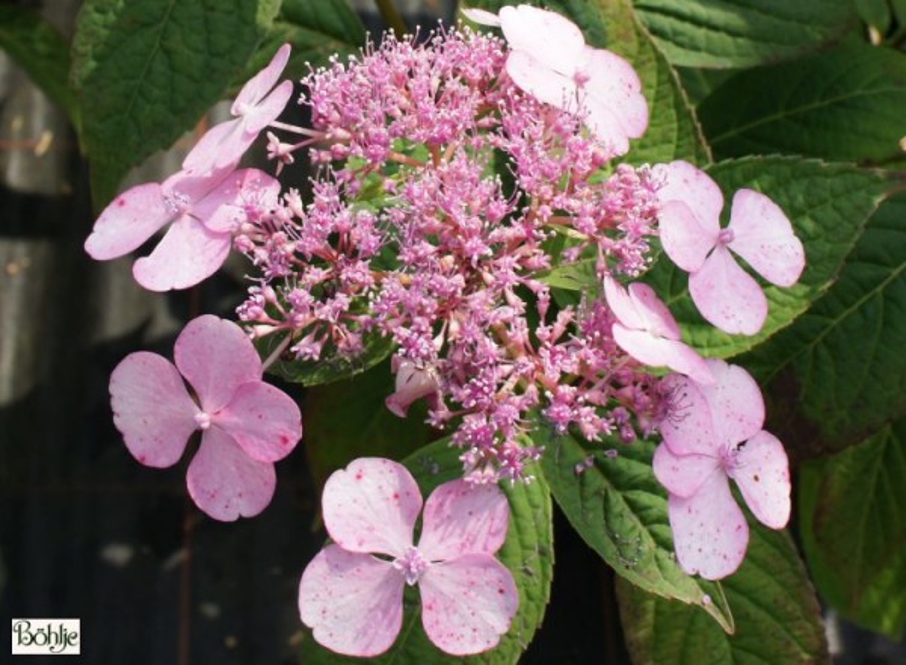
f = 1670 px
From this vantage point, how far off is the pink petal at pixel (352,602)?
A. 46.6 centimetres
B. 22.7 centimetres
B
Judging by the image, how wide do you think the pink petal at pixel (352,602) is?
1.6 centimetres
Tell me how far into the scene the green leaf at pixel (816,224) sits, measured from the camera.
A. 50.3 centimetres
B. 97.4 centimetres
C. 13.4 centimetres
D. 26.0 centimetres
D
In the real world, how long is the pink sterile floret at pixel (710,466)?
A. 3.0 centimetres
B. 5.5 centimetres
A
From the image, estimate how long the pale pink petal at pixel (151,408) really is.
1.6 centimetres
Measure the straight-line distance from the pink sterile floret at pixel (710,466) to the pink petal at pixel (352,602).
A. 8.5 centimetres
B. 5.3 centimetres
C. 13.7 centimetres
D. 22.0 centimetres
B
